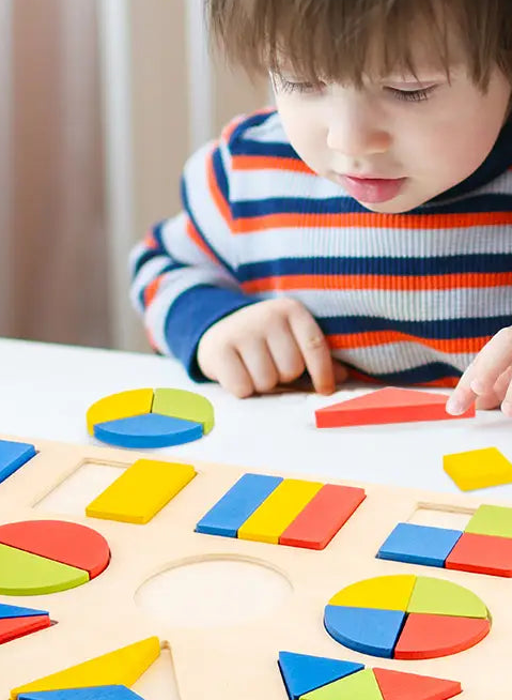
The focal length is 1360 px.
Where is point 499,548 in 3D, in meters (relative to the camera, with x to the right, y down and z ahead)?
(0.10, 0.08, 0.54)

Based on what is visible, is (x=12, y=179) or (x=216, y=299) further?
(x=12, y=179)

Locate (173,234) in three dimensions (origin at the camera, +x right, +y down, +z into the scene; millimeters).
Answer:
(-60, -83, 987)

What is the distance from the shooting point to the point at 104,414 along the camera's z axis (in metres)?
0.71

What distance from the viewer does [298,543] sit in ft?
1.80

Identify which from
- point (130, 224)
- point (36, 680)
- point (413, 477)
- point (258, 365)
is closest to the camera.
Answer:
point (36, 680)

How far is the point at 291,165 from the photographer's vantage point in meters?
0.91

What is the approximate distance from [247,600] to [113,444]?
7.5 inches

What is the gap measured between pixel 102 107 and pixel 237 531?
3.87 ft

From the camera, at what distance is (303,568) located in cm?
53

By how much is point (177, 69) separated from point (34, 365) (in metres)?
0.90

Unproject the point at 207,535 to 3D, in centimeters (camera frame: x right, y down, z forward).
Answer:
(-2, 8, 56)

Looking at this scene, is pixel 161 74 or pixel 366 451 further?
pixel 161 74

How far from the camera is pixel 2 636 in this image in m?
0.48

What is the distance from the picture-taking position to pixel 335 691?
0.44 meters

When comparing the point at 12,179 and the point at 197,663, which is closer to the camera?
the point at 197,663

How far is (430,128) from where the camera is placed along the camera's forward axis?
71 cm

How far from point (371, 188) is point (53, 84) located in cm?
99

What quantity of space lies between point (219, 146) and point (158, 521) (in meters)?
0.45

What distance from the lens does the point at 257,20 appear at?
2.24ft

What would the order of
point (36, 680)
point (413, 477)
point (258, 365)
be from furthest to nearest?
point (258, 365) > point (413, 477) > point (36, 680)

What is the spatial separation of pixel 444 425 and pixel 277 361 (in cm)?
13

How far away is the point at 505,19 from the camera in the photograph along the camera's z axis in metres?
0.67
